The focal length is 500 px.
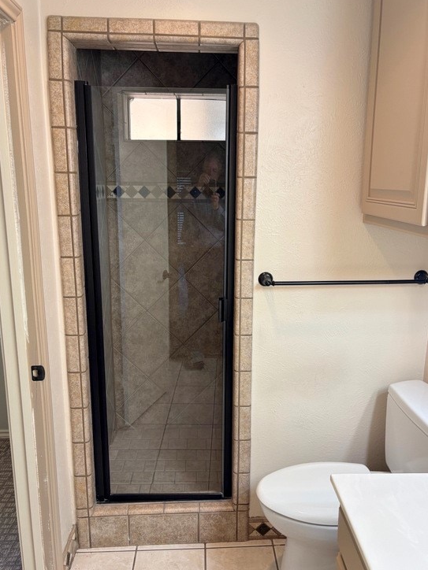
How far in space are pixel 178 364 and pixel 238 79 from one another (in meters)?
1.17

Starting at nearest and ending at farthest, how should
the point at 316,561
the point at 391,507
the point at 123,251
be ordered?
the point at 391,507, the point at 316,561, the point at 123,251

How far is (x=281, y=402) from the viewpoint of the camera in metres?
2.05

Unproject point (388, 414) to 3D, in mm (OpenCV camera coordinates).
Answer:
(683, 506, 1920)

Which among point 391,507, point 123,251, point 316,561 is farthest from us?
point 123,251

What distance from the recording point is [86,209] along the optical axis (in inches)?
75.0

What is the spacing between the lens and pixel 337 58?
180 cm

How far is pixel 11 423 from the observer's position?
5.58 ft

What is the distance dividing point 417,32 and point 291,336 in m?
1.12

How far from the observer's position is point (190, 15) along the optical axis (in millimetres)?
1743

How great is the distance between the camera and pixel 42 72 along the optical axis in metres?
1.73

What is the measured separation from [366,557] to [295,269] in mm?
1097

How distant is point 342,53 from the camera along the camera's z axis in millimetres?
1796

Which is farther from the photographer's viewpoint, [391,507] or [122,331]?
[122,331]

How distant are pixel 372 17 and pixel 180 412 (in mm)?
1723

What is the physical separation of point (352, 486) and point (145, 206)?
1290mm

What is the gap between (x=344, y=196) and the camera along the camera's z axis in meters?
1.90

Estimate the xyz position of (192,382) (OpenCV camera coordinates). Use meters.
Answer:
(-0.09, 0.42, 2.15)

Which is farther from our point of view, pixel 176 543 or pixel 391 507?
pixel 176 543

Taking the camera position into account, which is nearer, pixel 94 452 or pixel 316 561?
pixel 316 561

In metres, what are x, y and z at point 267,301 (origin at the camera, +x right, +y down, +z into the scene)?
(0.21, 0.06, 1.96)

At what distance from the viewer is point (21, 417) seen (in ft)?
5.55

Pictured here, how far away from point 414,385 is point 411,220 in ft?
2.59
